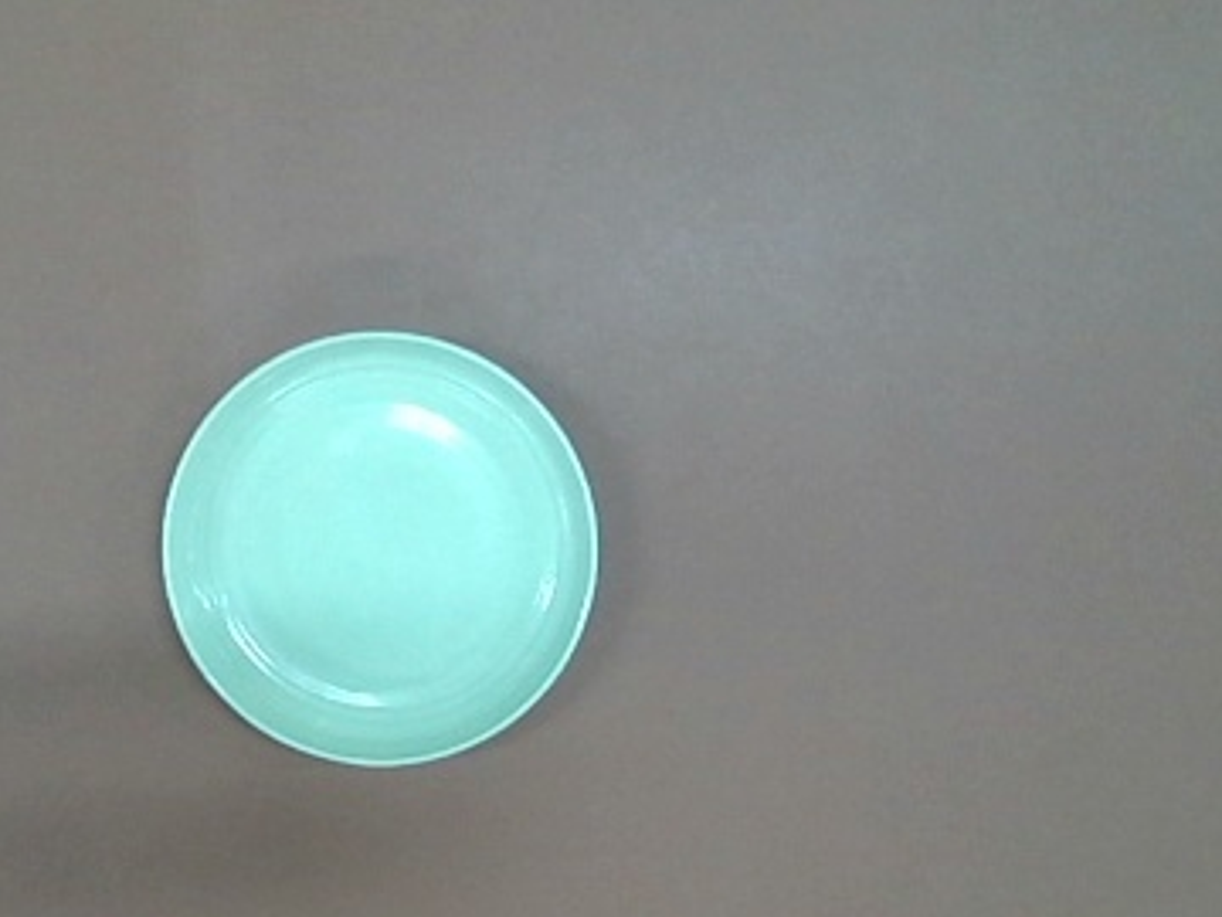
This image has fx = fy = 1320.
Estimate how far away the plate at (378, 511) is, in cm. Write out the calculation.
Physical span ≈ 19.9 cm
Edges: (380, 334), (380, 765)
Apparent span = 765 - 334 = 431 px
Distance from the camera = focal length · physical span / apparent span = 1320 · 19.9 / 431 = 60.9 cm
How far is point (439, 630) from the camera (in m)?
0.62
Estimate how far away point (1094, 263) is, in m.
0.60
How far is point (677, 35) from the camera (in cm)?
58.8
